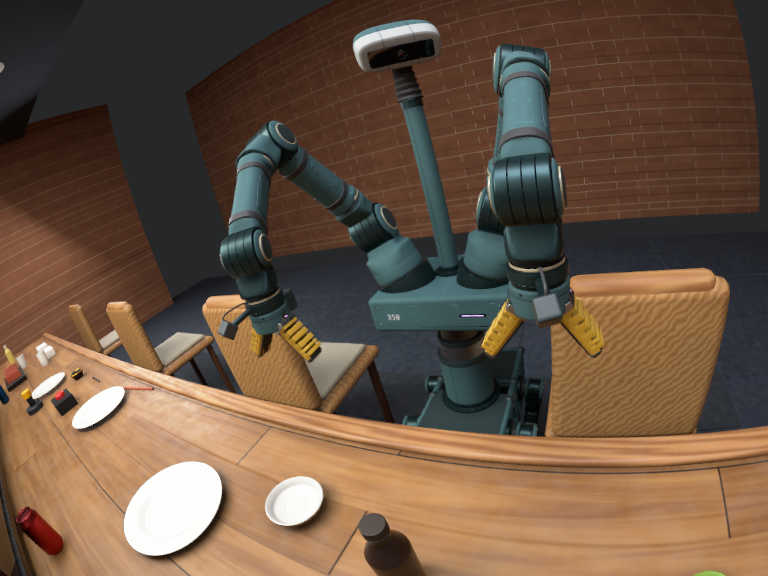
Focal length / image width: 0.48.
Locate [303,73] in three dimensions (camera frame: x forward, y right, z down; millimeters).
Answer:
(4486, -1133, -3018)

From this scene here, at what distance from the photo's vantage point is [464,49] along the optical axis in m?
3.555

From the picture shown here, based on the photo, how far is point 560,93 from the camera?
3.350 metres

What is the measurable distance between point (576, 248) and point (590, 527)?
334.6 cm

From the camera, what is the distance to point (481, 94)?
373.9cm

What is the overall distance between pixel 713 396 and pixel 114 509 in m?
2.292

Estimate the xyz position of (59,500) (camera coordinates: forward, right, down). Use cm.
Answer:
(59.8, -88.3, 57.8)

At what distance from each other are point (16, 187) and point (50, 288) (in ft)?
4.888

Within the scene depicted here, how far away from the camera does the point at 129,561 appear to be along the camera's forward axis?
0.448 m

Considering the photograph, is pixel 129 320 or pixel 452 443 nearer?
pixel 452 443

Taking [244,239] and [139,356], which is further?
[139,356]

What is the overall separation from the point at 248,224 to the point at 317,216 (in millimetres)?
5101

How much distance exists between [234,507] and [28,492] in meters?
0.838

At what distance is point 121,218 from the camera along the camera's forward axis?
4.549 meters

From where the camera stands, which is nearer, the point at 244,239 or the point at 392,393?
the point at 244,239

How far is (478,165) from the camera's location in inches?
163.62

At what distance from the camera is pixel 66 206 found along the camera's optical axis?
3724 millimetres

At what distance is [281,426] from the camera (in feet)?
2.575

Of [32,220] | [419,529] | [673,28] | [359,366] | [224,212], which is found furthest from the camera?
[224,212]

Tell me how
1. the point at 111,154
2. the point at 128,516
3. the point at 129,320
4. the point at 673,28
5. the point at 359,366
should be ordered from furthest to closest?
the point at 111,154, the point at 673,28, the point at 129,320, the point at 359,366, the point at 128,516

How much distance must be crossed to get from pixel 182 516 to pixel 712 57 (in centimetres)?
527.2

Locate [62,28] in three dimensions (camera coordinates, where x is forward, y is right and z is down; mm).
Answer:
(1647, -2673, -2157)

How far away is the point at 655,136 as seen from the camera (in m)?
3.056
